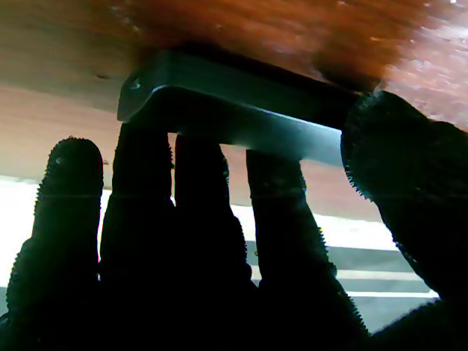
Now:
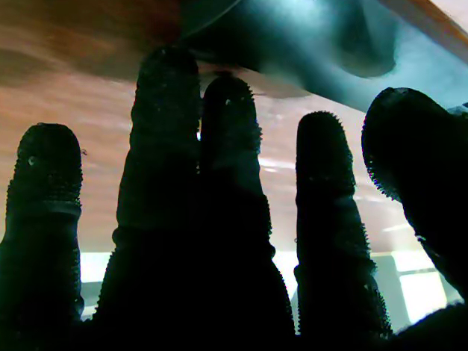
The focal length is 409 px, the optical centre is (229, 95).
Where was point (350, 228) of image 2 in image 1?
on the gripper
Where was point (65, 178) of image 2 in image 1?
on the gripper
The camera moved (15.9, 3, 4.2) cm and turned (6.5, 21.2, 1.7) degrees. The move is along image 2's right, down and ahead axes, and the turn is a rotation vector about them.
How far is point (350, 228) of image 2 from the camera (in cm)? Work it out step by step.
In image 1: it moves with the camera, so can't triangulate
Depth by eye ≈ 12.1 cm
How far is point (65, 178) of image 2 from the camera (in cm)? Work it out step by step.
In image 1: it moves with the camera, so can't triangulate
Depth by eye ≈ 11.4 cm
